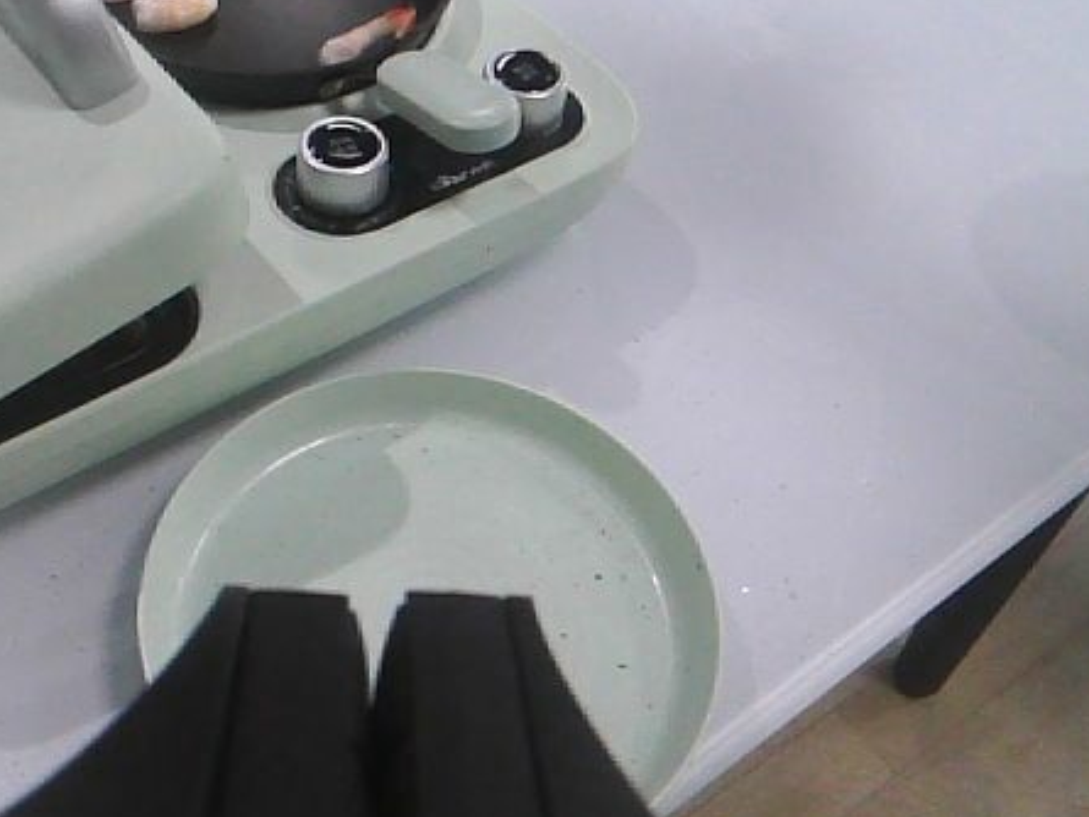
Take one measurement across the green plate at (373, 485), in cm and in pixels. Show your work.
Actual size ≈ 18.1 cm
Edge pixels: (176, 490), (715, 625)
Apparent size = √((715 - 176)² + (625 - 490)²) = 556 px
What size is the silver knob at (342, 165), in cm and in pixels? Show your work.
Actual size ≈ 3.6 cm
Edge pixels: (342, 118), (342, 214)
Apparent size = 214 - 118 = 96 px
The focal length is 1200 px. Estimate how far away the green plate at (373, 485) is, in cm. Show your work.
Depth = focal length · actual size / apparent size = 1200 · 18.1 / 556 = 39.1 cm
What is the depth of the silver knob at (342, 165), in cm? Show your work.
Depth = focal length · actual size / apparent size = 1200 · 3.6 / 96 = 45.0 cm
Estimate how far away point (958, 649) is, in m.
1.097
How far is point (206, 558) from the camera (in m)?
0.402
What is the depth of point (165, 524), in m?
0.392
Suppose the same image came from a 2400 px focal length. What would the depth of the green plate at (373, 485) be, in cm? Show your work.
Depth = focal length · actual size / apparent size = 2400 · 18.1 / 556 = 78.1 cm
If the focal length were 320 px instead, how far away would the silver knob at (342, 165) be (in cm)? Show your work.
Depth = focal length · actual size / apparent size = 320 · 3.6 / 96 = 12.0 cm
